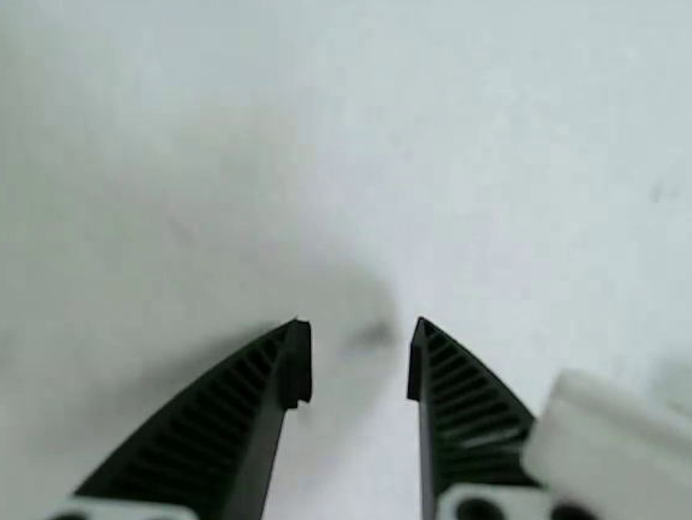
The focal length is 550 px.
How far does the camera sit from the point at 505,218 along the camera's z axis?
139 mm

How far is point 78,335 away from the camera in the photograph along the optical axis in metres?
0.12

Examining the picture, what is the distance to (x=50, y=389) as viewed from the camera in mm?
118

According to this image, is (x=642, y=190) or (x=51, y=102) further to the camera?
(x=642, y=190)

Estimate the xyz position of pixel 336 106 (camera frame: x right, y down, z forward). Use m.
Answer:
(-0.002, -0.036, 0.130)

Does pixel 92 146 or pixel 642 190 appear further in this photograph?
pixel 642 190

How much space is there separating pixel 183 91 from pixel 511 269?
9.0 cm

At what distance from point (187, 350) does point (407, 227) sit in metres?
0.06

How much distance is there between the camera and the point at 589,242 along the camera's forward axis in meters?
0.14

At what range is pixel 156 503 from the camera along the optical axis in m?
0.08

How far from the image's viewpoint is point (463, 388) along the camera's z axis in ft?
0.32

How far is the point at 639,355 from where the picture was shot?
0.15 metres

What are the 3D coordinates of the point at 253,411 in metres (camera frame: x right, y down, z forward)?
(-0.017, 0.027, 0.098)

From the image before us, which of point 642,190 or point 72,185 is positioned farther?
point 642,190

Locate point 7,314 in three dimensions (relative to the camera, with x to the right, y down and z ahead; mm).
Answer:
(-72, 12, 116)

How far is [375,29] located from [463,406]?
0.292ft

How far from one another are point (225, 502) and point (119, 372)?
0.06m

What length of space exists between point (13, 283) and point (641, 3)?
0.552ft

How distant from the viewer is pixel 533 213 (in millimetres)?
141

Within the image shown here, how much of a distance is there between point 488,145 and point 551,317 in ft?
0.15

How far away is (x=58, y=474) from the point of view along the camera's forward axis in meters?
0.12
